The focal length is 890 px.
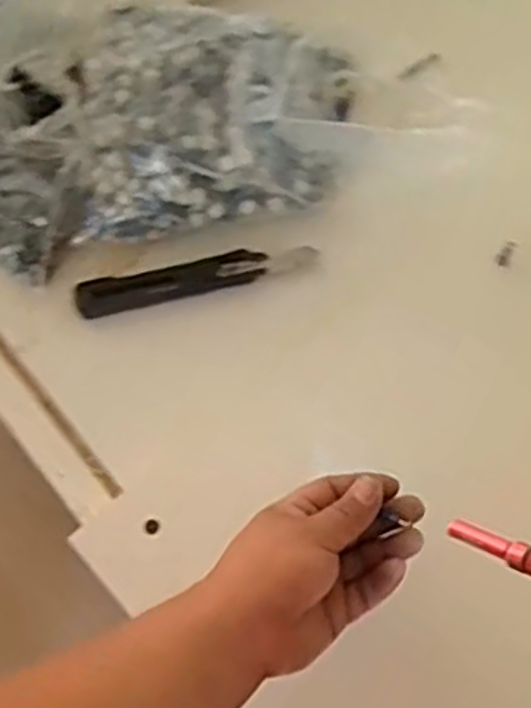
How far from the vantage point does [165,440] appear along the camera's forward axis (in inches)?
26.20

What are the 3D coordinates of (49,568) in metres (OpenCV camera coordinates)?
(-0.502, 0.500, 2.076)

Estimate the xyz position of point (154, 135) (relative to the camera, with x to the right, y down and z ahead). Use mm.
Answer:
(-85, -169, 705)

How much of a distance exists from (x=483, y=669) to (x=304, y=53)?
517 mm

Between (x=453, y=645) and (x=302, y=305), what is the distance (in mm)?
307

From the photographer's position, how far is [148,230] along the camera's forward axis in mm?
721

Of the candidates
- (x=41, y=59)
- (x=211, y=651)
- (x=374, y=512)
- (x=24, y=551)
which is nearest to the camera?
(x=211, y=651)

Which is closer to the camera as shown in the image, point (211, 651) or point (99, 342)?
point (211, 651)

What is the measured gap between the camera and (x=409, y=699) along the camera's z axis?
70.8cm

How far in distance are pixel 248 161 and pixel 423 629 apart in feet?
1.331

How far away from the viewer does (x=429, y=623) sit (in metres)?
0.723

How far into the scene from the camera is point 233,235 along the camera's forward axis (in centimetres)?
72.6

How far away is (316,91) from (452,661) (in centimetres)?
48.4

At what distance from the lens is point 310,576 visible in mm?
510

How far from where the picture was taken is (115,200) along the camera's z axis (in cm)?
70.7

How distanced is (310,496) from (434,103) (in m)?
0.405

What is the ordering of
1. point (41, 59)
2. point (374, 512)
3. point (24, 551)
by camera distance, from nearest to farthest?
point (374, 512), point (41, 59), point (24, 551)

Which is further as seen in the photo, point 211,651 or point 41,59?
point 41,59

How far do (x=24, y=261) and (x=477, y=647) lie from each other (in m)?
0.479

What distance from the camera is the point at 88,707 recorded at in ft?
1.376

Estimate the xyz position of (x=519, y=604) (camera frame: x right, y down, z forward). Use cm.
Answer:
(21.0, 20.7, 71.0)

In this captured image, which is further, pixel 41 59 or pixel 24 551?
pixel 24 551

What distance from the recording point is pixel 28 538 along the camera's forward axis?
6.883 ft
